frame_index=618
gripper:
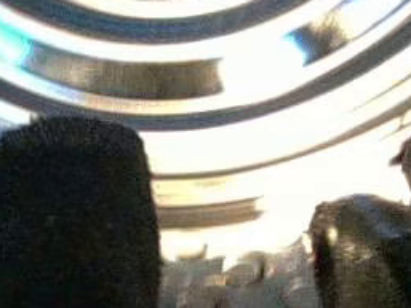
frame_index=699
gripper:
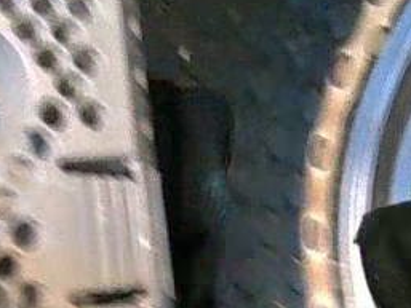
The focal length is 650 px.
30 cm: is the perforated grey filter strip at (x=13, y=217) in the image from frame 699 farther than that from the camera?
no

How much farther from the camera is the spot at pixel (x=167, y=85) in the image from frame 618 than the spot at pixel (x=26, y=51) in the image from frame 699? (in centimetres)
32.1 cm

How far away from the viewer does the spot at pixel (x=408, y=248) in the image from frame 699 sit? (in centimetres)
about 9.1 cm

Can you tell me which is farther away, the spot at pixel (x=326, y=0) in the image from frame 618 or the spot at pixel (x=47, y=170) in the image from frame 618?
the spot at pixel (x=326, y=0) in the image from frame 618

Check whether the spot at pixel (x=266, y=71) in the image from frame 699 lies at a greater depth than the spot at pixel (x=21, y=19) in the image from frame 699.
yes

